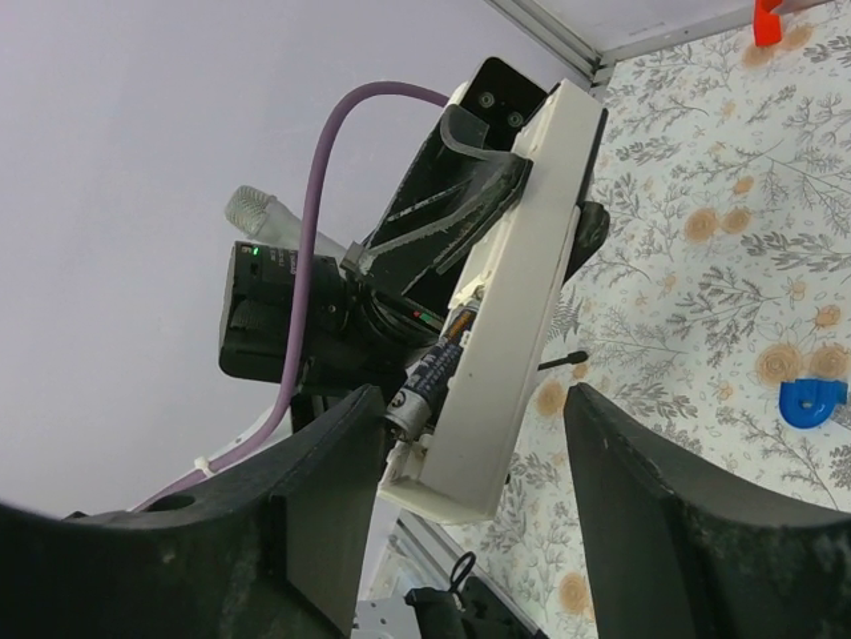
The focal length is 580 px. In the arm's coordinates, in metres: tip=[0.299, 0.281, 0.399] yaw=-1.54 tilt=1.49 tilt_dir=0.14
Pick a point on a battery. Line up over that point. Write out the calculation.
Battery: pixel (415, 405)
Spot straight below the gripper: (474, 396)
Gap right in the image ≈ -0.008 m
Gap up in the image ≈ -0.003 m
Image right, in the arm's axes = (cos(yaw), sin(yaw)) = (cos(-1.54), sin(-1.54)) = (0.031, -1.000)
Image up, in the arm's axes = (-sin(yaw), cos(yaw)) = (1.000, 0.031)
Move = gap right · image right + gap up · image up = -0.008 · (0.031, -1.000) + (-0.003) · (1.000, 0.031) = (-0.003, 0.008) m
New position = tip + move = (0.299, 0.281) + (-0.003, 0.008) = (0.296, 0.289) m
Length of the move = √((-0.003)² + 0.008²) = 0.009 m
Lined up already (within 0.02 m)? 0.009 < 0.02, so yes
